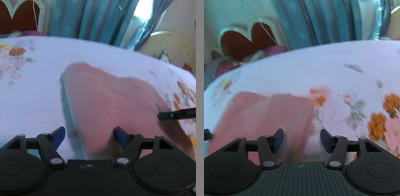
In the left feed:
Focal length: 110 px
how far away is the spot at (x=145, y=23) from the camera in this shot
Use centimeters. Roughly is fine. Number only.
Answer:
110
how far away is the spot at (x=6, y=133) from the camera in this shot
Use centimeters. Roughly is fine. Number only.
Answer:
12
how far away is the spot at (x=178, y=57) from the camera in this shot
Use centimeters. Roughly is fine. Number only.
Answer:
153
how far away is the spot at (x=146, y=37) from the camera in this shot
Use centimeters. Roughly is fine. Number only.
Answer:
119
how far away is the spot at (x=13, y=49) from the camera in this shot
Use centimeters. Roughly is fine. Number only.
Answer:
26
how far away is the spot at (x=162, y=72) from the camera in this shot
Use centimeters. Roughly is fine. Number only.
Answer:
48
